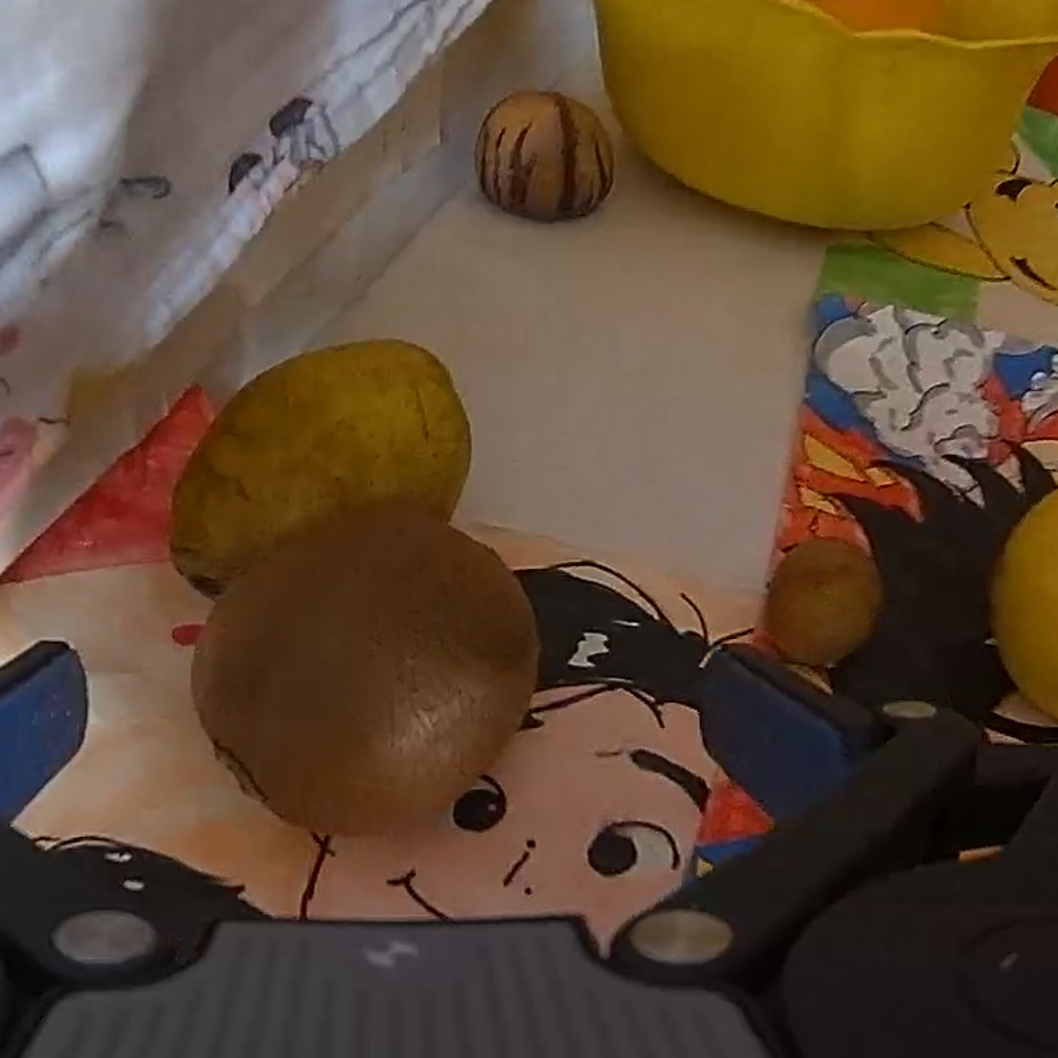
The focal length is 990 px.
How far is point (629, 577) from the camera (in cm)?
22.7
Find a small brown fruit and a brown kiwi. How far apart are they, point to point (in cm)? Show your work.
Small brown fruit: at (542, 154), depth ≈ 34.0 cm
Brown kiwi: at (366, 668), depth ≈ 15.9 cm
Gap in the image plane ≈ 14.6 cm
Depth gap = 34.0 - 15.9 = 18.1 cm
Distance = √(gap in the image plane² + depth gap²) = √(14.6² + 18.1²) = 23.3 cm
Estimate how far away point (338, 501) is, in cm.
18.9
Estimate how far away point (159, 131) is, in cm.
18.2
